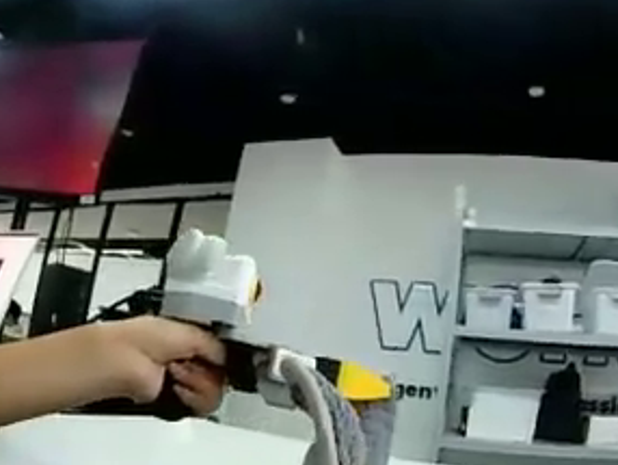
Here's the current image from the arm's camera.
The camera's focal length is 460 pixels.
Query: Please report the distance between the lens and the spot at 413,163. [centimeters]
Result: 322.6 cm
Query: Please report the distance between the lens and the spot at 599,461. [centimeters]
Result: 209.7 cm
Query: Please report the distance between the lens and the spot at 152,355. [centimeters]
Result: 30.6 cm
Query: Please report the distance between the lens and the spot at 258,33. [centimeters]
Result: 255.6 cm
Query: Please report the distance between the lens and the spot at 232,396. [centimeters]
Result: 293.4 cm
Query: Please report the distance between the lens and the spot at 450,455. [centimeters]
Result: 244.9 cm
